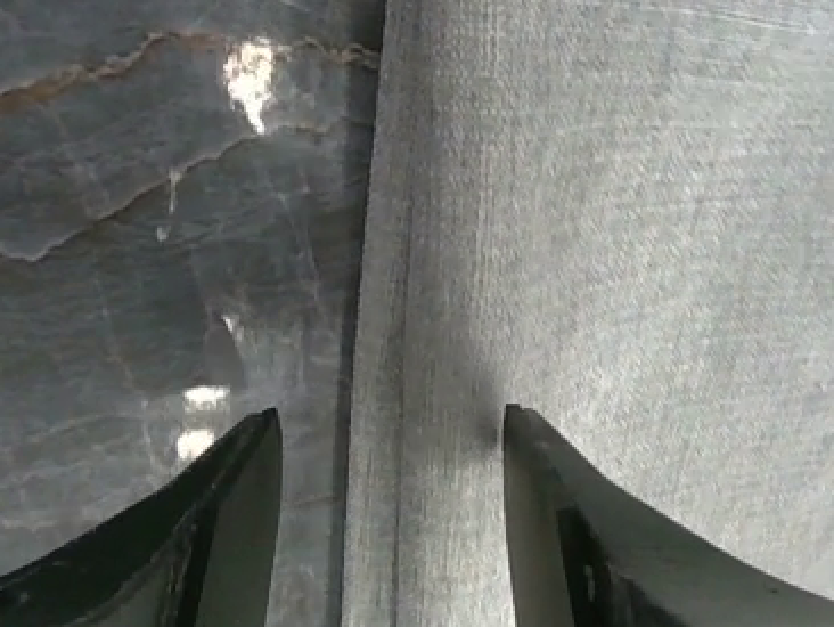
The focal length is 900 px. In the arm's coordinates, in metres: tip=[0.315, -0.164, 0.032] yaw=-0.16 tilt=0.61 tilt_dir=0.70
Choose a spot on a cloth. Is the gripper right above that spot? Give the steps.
Cloth: pixel (743, 158)
Spot straight below the gripper: (344, 379)
Offset right in the image ≈ 0.085 m
Offset up in the image ≈ 0.034 m
Image right, in the arm's axes = (cos(yaw), sin(yaw)) = (cos(-0.16), sin(-0.16)) = (0.987, -0.159)
Image up, in the arm's axes = (-sin(yaw), cos(yaw)) = (0.159, 0.987)
Move = offset right × image right + offset up × image up = 0.085 × (0.987, -0.159) + 0.034 × (0.159, 0.987) = (0.089, 0.020) m
New position = tip + move = (0.315, -0.164) + (0.089, 0.020) = (0.404, -0.144) m
Length of the move = √(0.089² + 0.020²) = 0.091 m
Lined up (within 0.02 m)? 0.091 ≥ 0.02, so no
